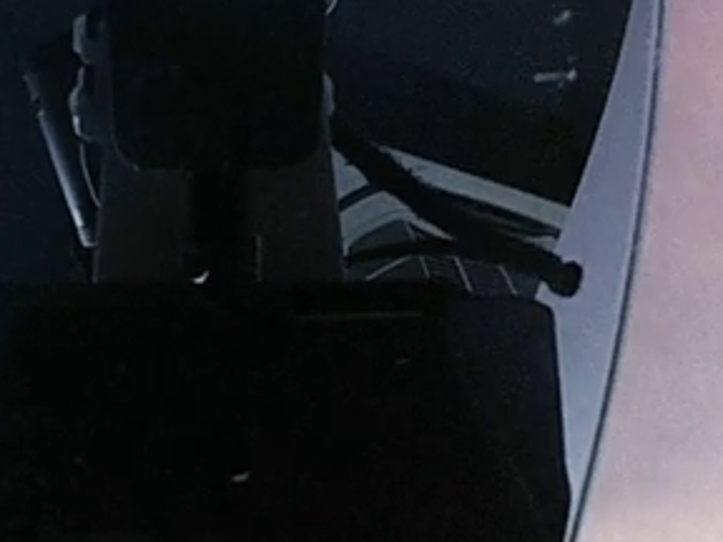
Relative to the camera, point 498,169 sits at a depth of 8.0 cm.
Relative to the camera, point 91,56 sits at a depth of 6.8 cm.
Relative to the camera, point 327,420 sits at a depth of 8.0 cm.
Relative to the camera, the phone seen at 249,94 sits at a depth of 7.1 cm.
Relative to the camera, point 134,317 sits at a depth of 7.4 cm.
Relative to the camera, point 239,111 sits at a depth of 7.2 cm.
